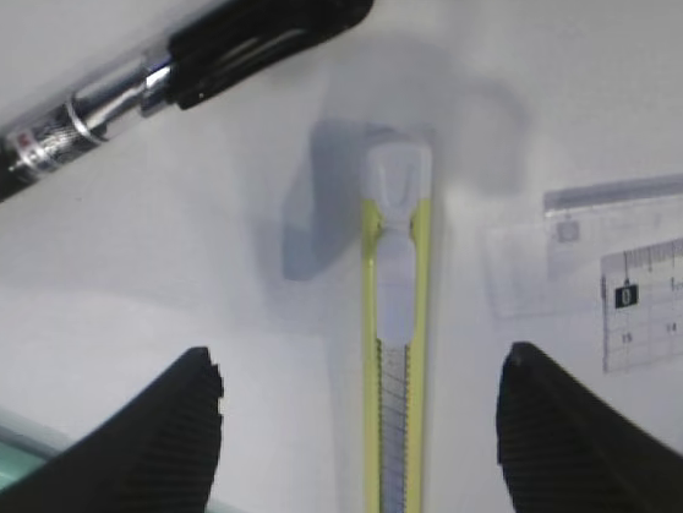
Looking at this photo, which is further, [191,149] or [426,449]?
[426,449]

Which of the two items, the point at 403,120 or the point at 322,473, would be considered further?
the point at 322,473

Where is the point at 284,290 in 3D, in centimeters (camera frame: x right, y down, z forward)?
(-1.4, 0.8, 14.8)

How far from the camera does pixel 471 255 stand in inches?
5.64

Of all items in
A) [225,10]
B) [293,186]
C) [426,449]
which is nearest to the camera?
[225,10]

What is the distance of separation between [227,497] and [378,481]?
45 millimetres

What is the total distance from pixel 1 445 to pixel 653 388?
0.171m

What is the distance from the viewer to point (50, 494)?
72 millimetres

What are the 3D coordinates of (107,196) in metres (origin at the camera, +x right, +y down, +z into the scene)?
(-0.054, -0.014, 0.140)

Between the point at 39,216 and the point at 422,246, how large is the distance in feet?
0.292

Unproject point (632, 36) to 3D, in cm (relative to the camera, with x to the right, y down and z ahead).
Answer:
(6.0, -4.6, 12.2)

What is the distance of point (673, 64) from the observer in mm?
124

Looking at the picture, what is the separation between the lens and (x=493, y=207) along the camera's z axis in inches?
5.44

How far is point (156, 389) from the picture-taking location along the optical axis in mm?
99

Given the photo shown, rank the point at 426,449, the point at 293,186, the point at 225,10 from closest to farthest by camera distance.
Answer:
1. the point at 225,10
2. the point at 293,186
3. the point at 426,449

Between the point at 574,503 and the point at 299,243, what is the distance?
8.2 cm

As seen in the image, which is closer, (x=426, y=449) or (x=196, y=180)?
(x=196, y=180)

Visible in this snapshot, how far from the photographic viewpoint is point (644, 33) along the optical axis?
0.122 meters

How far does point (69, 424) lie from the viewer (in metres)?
0.166

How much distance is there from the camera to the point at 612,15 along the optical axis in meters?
0.121

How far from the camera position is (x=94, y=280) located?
14.9 centimetres

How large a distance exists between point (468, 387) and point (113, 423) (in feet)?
0.314

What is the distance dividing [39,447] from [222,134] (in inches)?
4.02
